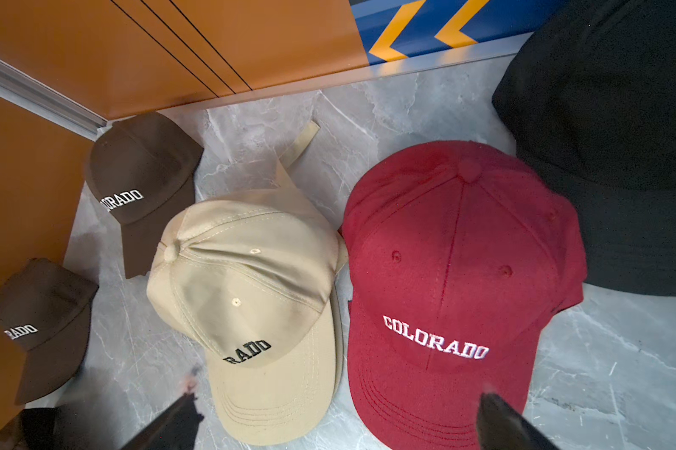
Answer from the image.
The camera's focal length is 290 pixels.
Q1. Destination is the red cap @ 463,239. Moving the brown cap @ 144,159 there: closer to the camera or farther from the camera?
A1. closer

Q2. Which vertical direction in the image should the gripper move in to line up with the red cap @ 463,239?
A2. up

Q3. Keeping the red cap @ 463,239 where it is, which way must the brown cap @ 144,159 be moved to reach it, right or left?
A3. right

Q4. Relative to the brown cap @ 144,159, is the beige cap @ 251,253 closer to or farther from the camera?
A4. closer

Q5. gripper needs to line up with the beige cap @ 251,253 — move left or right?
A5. left

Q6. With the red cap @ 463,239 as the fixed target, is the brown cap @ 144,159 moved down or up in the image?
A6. down

